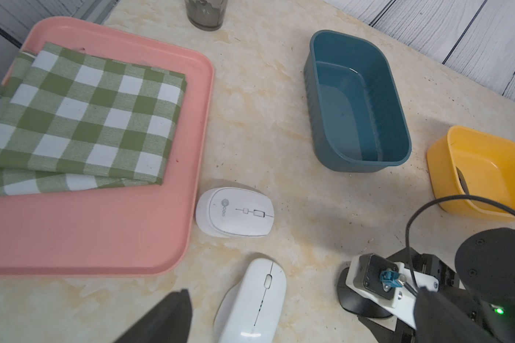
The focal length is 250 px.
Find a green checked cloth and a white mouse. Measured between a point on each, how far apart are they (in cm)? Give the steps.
Green checked cloth: at (83, 125), depth ≈ 28.0 cm
White mouse: at (247, 317), depth ≈ 26.5 cm
Offset in the image plane ≈ 27.3 cm
Depth offset = 28.0 - 26.5 = 1.5 cm
Total distance = √(offset in the image plane² + depth offset²) = √(27.3² + 1.5²) = 27.3 cm
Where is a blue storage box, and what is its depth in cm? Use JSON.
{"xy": [357, 116], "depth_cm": 47.0}
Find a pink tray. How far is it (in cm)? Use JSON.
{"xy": [120, 231], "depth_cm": 27.3}
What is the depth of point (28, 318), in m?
0.226
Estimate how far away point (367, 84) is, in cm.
50.0
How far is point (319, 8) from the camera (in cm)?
55.7
